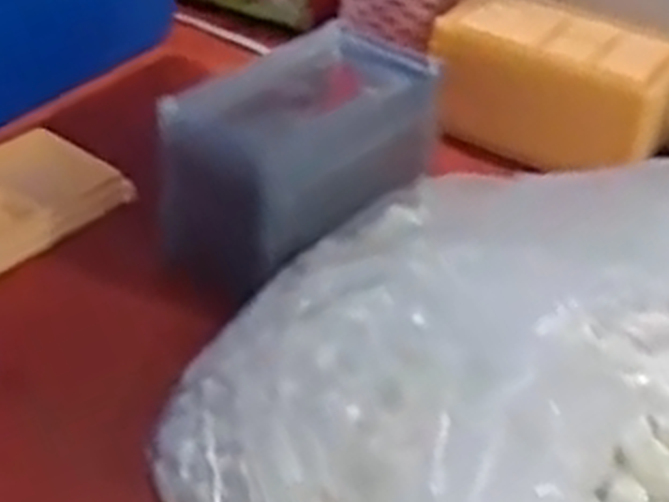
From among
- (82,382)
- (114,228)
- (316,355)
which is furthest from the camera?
(114,228)

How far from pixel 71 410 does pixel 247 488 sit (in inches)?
5.05

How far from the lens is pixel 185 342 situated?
616 mm

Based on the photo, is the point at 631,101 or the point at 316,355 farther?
the point at 631,101

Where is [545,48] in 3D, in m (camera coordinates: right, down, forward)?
(0.130, -0.125, 0.759)

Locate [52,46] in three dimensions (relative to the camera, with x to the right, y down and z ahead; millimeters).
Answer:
(-175, -127, 747)

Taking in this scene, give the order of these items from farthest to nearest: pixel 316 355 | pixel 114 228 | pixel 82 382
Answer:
pixel 114 228 → pixel 82 382 → pixel 316 355

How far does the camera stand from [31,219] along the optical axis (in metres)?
0.67

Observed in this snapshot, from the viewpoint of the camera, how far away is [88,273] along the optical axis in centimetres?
65.3

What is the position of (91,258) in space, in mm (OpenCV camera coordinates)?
(-132, 4, 663)

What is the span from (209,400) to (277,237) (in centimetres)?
12.7

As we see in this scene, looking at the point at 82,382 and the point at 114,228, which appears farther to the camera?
the point at 114,228

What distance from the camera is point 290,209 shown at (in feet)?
2.10

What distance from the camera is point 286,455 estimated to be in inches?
19.08

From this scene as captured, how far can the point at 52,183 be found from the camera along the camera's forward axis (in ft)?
2.25

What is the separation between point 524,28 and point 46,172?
1.032 ft

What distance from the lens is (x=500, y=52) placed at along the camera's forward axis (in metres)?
0.76

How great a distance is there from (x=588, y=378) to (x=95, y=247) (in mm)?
296

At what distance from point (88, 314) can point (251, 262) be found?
87 mm

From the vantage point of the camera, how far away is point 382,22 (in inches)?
32.95

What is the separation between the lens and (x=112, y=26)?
2.588 feet

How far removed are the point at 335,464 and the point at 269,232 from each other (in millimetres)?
188
